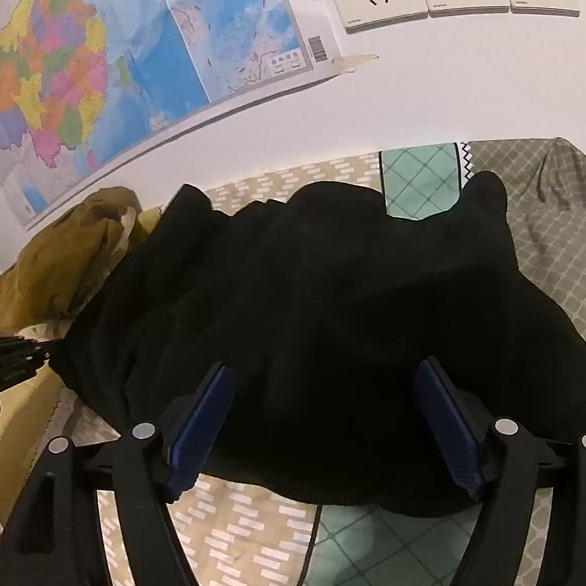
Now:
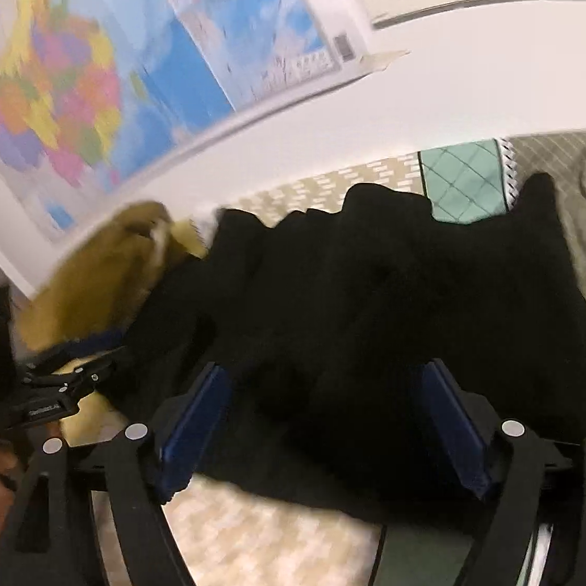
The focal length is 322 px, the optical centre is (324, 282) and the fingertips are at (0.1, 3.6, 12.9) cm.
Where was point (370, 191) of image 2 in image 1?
[329, 187]
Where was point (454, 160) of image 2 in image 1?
[413, 160]
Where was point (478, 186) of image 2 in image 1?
[435, 186]
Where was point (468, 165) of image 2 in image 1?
[427, 165]
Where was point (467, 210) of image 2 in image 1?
[422, 208]
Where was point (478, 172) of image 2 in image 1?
[436, 172]
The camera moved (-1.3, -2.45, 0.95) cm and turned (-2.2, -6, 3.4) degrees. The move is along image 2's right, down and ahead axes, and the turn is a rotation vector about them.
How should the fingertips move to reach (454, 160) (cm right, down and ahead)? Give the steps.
Same point in image 1: (413, 160)
Lens distortion: too large to triangulate
Depth by eye ≈ 29.7 cm
Right of the camera ≈ 13.5 cm
Down from the camera ≈ -12.7 cm
From the fingertips = (right, down, depth) − fingertips = (13.5, -12.7, 29.7) − (0.1, 3.6, 12.9) = (13.4, -16.3, 16.8) cm
Between the fingers? no
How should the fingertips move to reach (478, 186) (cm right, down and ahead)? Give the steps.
Same point in image 1: (435, 186)
Lens distortion: too large to triangulate
Depth by eye ≈ 29.3 cm
Right of the camera ≈ 15.8 cm
Down from the camera ≈ -9.9 cm
From the fingertips = (right, down, depth) − fingertips = (15.8, -9.9, 29.3) − (0.1, 3.6, 12.9) = (15.7, -13.5, 16.4) cm
Between the fingers? no
